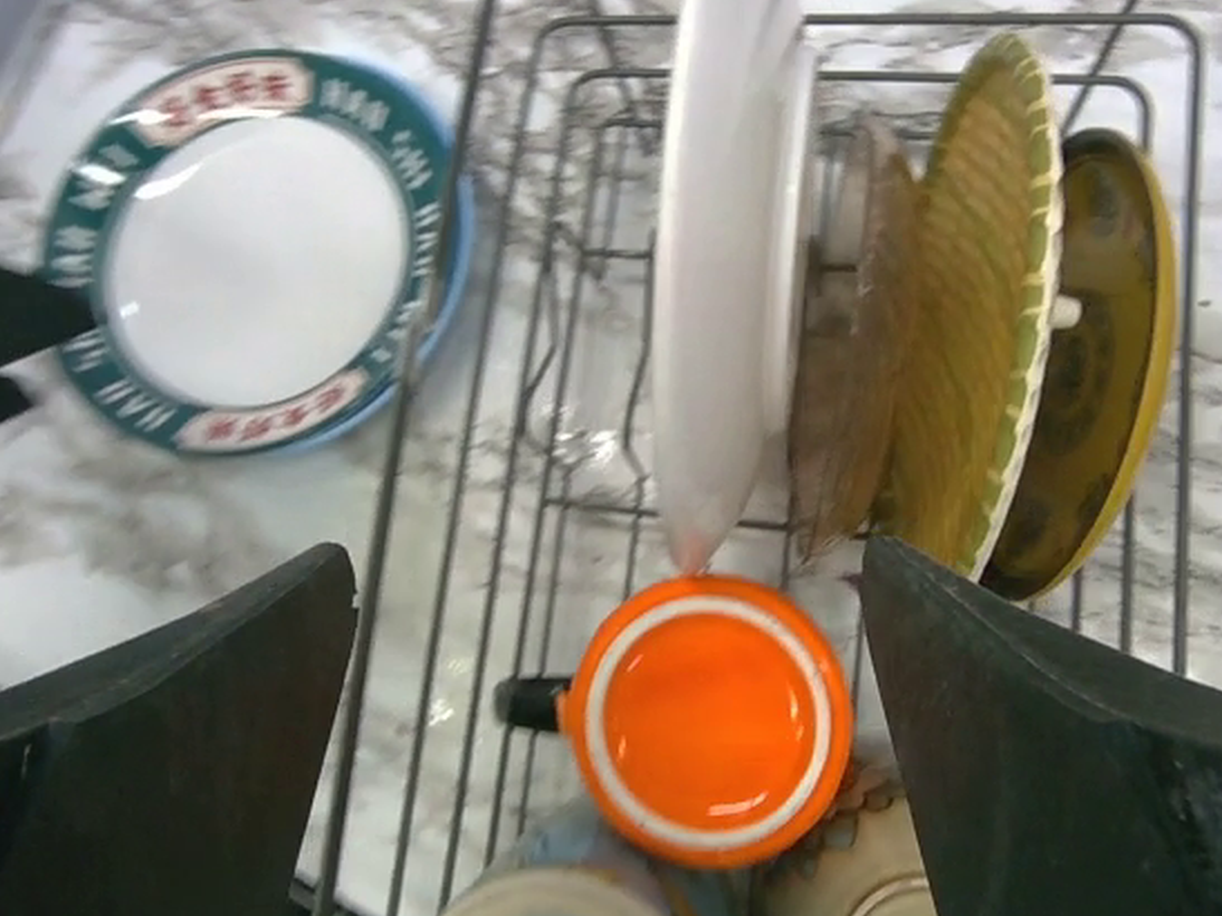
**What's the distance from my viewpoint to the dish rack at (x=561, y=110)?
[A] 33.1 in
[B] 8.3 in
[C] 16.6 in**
C

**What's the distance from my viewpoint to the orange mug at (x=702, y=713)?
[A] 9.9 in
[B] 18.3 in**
A

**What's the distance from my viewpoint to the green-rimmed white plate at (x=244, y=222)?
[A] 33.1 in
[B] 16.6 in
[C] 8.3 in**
B

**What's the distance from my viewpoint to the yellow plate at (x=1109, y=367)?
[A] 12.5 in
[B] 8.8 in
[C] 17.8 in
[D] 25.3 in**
B

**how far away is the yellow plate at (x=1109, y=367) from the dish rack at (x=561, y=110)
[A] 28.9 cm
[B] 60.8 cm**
A

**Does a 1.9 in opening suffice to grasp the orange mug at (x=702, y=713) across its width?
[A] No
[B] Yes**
A

